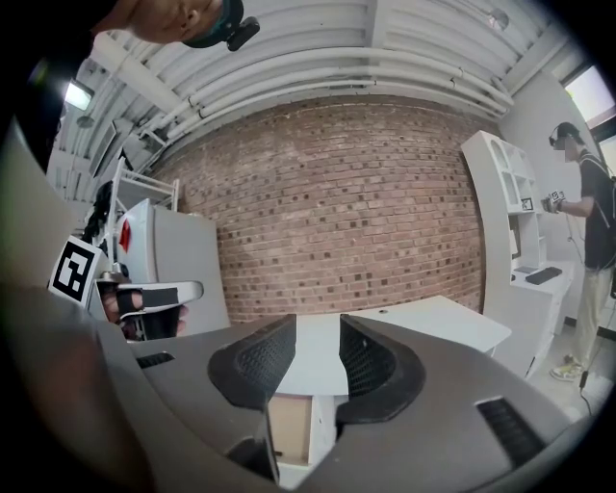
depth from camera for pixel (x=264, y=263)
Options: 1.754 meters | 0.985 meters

0.985 meters

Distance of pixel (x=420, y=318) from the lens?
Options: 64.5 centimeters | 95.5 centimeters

64.5 centimeters

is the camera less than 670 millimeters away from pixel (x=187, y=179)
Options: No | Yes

No

